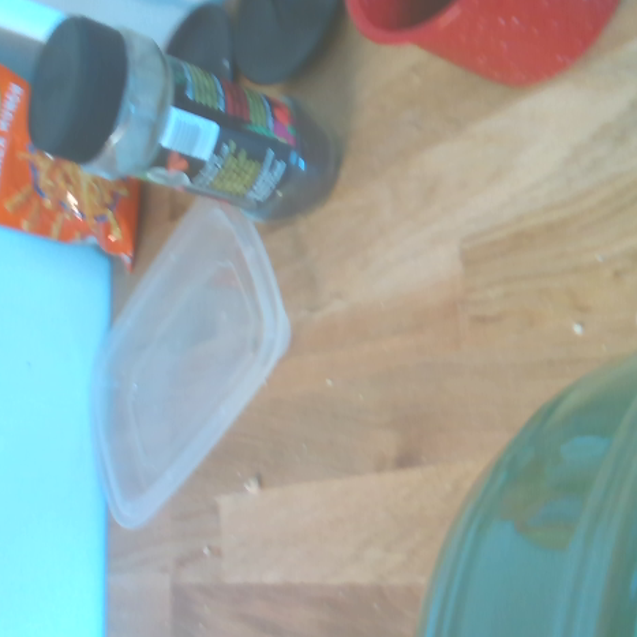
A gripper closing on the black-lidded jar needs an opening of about 56 mm.
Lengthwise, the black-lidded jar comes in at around 159 mm.
